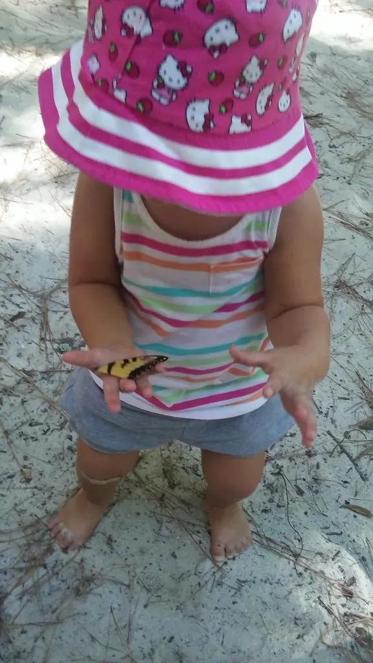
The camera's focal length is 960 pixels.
Operator: What is the length of the hat brim at its widest or tallest, whichever is longer (centimeters)?
Robot: 25cm
Operator: From the image, estimate how long the gray shorts really is. (Unit: centimeters)
Robot: 28cm
